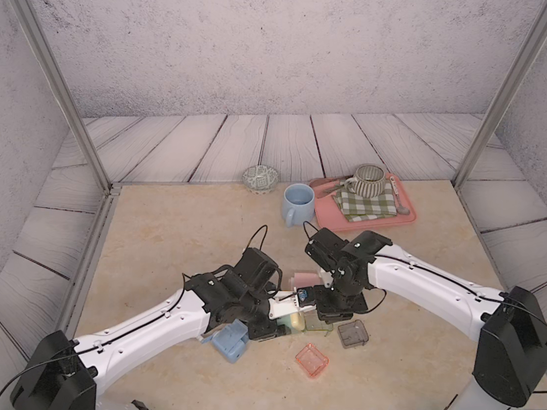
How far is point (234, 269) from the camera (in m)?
0.63
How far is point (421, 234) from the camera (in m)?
1.11
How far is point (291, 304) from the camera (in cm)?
68.6
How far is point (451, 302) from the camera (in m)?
0.50
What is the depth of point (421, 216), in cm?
113.9
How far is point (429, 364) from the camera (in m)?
0.86
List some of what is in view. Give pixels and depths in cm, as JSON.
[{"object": "red transparent tray", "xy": [309, 357], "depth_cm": 87.0}, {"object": "green checkered cloth", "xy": [354, 208], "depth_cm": 114.7}, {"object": "metal spoon", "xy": [402, 211], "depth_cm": 114.4}]
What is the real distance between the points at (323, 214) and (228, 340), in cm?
49.1
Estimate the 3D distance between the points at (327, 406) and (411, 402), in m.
0.18
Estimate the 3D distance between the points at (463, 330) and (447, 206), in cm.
77.0
